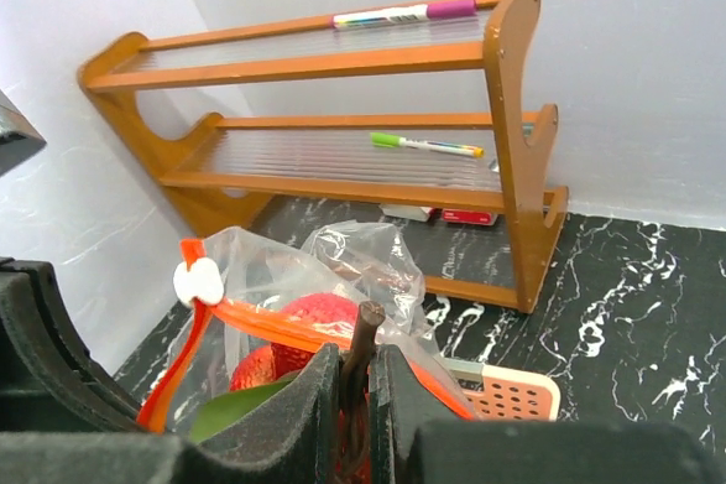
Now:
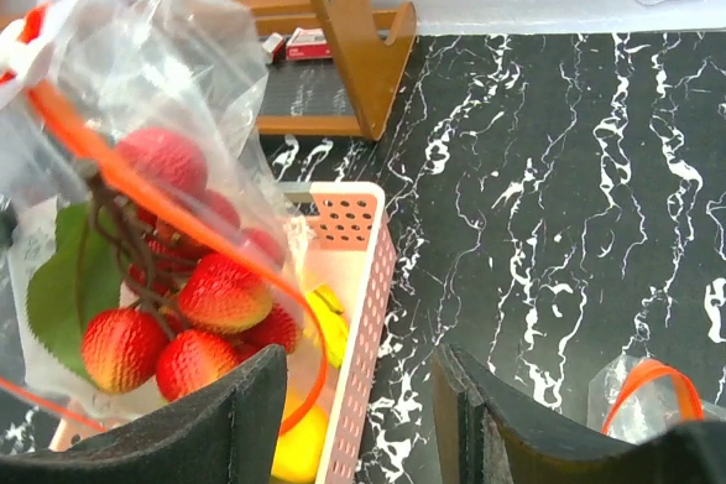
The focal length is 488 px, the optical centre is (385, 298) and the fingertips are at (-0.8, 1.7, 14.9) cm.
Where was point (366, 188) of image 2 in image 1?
[540, 381]
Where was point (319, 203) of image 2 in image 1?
[487, 384]
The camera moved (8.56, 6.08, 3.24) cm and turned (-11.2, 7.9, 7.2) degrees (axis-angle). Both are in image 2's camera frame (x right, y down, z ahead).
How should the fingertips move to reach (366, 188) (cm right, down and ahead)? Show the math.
Same point in image 1: (540, 381)
Lens distortion: small
Corrected for the turn = (540, 381) rotated by (11.2, -7.9, -7.2) degrees = (470, 269)
Shift in x = 470 - 366 = 104 px
Pixels from centre = 470 - 385 = 85 px
Depth = (focal length * move right - pixels from centre * move ahead) / shift = (488 * 8.56 - 85 * 3.24) / 104 = (4177.28 - 275.4) / 104 = 3901.88 / 104 = 37.5 cm
Right of the camera = (x - centre x) * depth / focal length = (366 - 385) * 37.5 / 488 = -1.5 cm
Down from the camera = (y - centre y) * depth / focal length = (188 - 298) * 37.5 / 488 = -8.5 cm
Offset = (right, down, depth) - fingertips = (-1.5, -8.5, 37.5) - (-0.8, 1.7, 14.9) = (-0.7, -10.2, 22.6) cm
Would closing now pinch that exact spot? no
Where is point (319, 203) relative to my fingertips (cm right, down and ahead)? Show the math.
Same point in image 1: (487, 384)
Lens distortion: small
Corrected for the turn = (487, 384) rotated by (11.2, -7.9, -7.2) degrees = (421, 278)
Shift in x = 421 - 319 = 102 px
Pixels from centre = 421 - 385 = 36 px
Depth = (focal length * move right - pixels from centre * move ahead) / shift = (488 * 8.56 - 36 * 3.24) / 102 = (4177.28 - 116.64) / 102 = 4060.64 / 102 = 39.8 cm
Right of the camera = (x - centre x) * depth / focal length = (319 - 385) * 39.8 / 488 = -5.4 cm
Down from the camera = (y - centre y) * depth / focal length = (203 - 298) * 39.8 / 488 = -7.7 cm
Offset = (right, down, depth) - fingertips = (-5.4, -7.7, 39.8) - (-0.8, 1.7, 14.9) = (-4.6, -9.4, 24.9) cm
Would closing now pinch that exact spot? no
